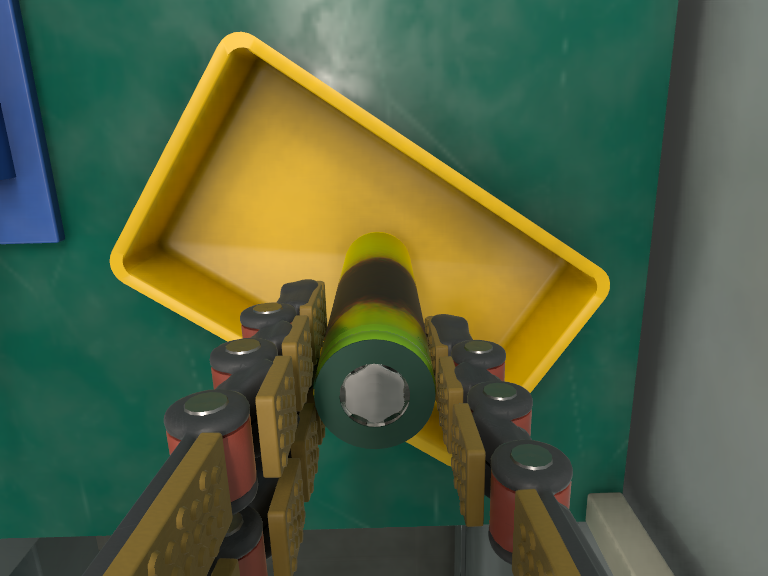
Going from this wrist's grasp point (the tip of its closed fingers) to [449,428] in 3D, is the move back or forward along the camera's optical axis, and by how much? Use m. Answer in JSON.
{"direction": "back", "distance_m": 0.030}

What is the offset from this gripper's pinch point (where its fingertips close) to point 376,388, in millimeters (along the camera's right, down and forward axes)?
(0, 3, -16)

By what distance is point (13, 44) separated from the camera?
272 millimetres

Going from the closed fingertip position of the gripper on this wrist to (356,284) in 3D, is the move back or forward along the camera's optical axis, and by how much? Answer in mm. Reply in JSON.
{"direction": "forward", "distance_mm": 29}

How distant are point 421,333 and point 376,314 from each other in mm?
16

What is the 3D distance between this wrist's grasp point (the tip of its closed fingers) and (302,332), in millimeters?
36

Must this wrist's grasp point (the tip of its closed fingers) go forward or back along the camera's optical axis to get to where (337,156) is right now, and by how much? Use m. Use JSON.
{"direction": "forward", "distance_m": 0.126}

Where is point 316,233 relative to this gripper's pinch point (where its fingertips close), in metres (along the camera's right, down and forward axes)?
(-0.034, -0.054, 0.138)

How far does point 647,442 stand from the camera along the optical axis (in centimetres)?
35.4

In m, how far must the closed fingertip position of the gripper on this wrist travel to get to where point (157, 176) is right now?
0.15

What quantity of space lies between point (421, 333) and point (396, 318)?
0.01 meters

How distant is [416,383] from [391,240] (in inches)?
4.95

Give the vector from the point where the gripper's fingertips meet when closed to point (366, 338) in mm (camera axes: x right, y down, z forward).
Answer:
(-2, -11, -20)

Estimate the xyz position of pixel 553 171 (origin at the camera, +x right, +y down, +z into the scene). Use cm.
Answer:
(9.0, -6.2, 30.0)

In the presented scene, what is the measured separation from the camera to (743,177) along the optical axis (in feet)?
0.83

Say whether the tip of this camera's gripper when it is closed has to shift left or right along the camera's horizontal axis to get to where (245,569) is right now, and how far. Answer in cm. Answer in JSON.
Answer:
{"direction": "left", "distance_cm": 2.4}

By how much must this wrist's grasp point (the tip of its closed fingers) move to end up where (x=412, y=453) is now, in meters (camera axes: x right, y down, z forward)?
(0.020, 0.078, 0.182)

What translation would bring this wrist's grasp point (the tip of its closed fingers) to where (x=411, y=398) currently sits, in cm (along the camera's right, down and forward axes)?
(1.0, 0.6, -1.6)

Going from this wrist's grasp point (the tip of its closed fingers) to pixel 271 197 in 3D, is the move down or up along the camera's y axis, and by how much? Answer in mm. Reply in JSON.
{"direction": "up", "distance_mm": 72}

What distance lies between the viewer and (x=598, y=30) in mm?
280
